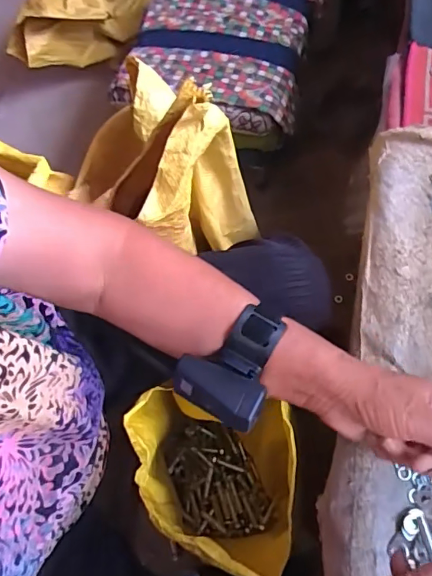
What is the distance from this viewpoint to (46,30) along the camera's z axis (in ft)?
3.634

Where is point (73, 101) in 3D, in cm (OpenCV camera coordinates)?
(-39.6, -53.1, 139.4)

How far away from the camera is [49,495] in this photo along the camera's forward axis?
1.386 feet

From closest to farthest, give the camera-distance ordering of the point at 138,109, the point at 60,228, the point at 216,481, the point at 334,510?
the point at 60,228
the point at 334,510
the point at 138,109
the point at 216,481

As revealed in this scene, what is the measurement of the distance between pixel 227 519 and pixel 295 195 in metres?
0.740

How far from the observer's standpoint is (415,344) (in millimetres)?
431

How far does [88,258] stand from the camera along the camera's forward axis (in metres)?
0.344

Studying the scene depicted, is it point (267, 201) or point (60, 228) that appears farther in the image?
point (267, 201)

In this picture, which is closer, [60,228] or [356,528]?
[60,228]

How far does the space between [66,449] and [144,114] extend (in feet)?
1.302

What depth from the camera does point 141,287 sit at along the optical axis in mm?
363

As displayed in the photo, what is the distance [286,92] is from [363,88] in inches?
14.53

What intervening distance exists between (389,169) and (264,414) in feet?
1.469

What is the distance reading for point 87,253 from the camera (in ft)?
1.127

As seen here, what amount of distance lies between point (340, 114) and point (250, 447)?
0.805 meters

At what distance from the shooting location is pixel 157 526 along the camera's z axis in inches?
18.29

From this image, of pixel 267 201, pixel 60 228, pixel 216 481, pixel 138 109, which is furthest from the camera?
pixel 267 201

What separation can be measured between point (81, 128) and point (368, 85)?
0.848 m

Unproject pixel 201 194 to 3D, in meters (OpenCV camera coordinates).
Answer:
(-0.013, -0.108, 0.543)

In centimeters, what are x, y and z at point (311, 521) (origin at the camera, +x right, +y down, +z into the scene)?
(17.1, 40.9, 79.7)

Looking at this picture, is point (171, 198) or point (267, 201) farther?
point (267, 201)

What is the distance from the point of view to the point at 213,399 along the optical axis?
33.3 centimetres

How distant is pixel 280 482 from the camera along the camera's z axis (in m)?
0.719
